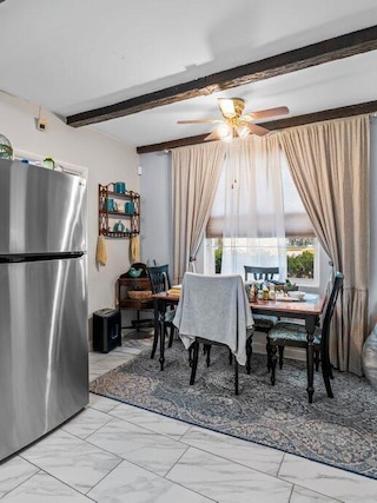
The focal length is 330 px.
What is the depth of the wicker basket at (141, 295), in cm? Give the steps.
Edge pixels: (128, 295), (152, 295)
True size ≈ 30.3 cm
Size in the image = 152 − 128 = 24 px
Depth = focal length × true size / size in the image = 330 × 30.3 / 24 = 416.6 cm
